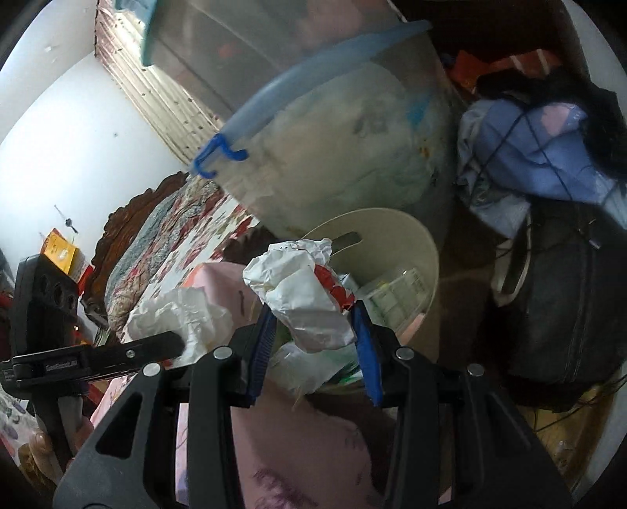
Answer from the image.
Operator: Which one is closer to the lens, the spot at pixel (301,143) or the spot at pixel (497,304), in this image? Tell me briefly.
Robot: Pretty sure it's the spot at pixel (301,143).
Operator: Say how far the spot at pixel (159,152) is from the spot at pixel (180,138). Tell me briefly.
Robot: I get 0.49 m.
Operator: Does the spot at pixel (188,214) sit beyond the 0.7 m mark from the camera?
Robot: yep
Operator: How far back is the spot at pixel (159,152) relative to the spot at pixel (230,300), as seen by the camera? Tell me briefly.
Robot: About 1.63 m.
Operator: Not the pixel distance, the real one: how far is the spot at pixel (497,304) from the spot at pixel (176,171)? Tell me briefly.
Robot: That's roughly 2.78 m.
